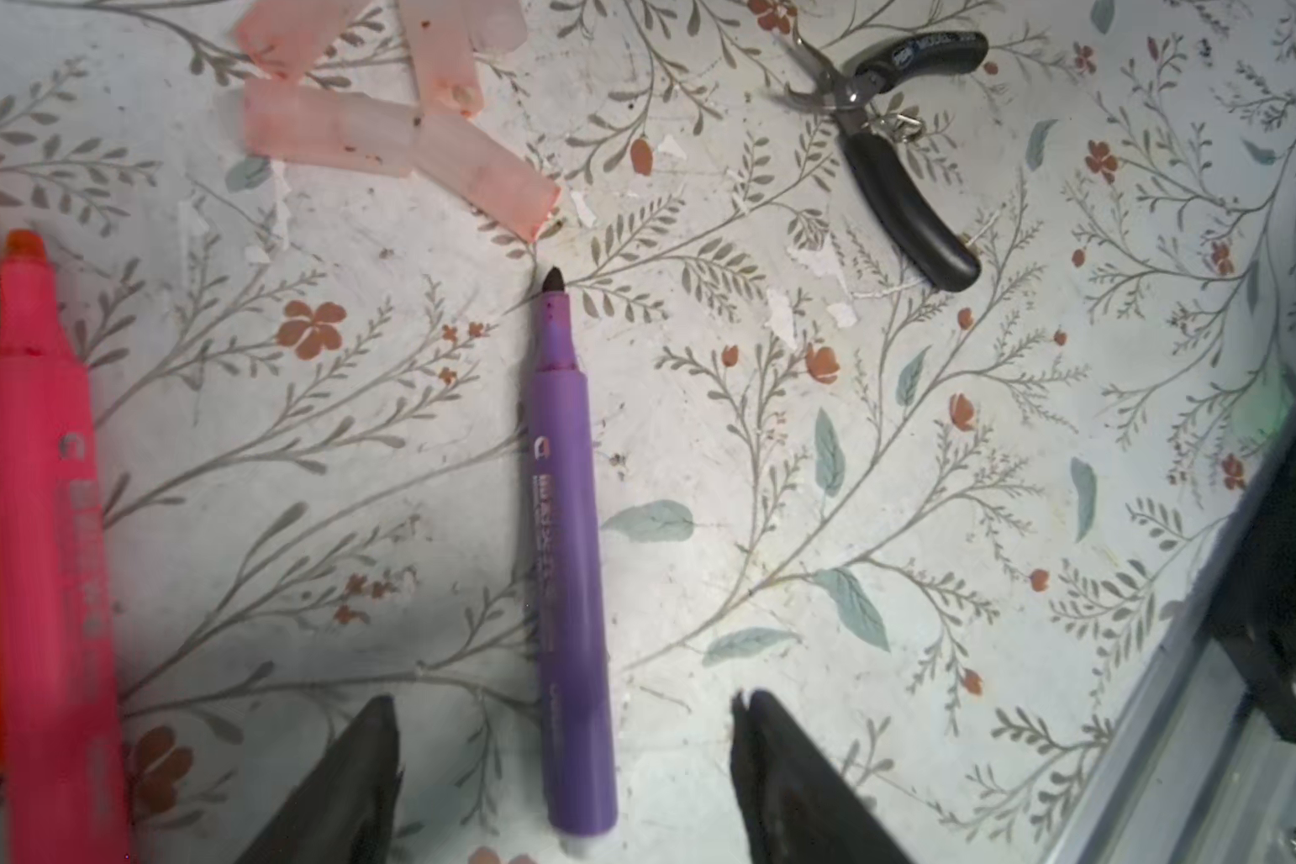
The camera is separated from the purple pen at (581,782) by 12cm.
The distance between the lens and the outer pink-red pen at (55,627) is 10cm.
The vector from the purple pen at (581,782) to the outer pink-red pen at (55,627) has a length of 10cm.
